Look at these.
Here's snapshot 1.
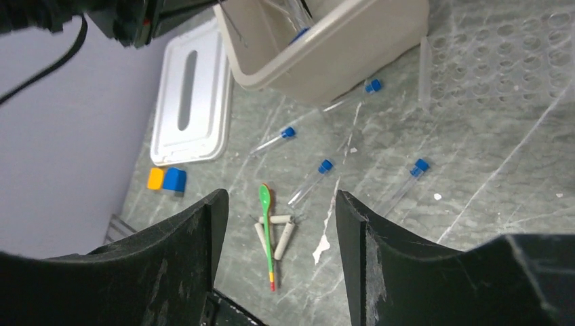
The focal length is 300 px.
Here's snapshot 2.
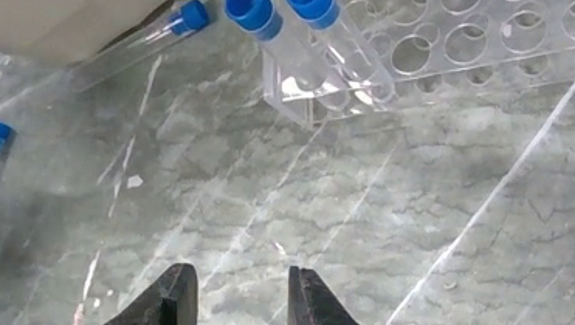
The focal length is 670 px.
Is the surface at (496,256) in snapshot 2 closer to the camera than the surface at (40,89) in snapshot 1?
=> Yes
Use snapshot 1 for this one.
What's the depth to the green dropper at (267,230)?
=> 405 millimeters
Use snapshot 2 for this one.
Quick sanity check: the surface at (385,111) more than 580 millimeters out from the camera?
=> No
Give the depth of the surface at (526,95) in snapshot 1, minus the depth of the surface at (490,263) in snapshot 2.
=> 41 millimeters
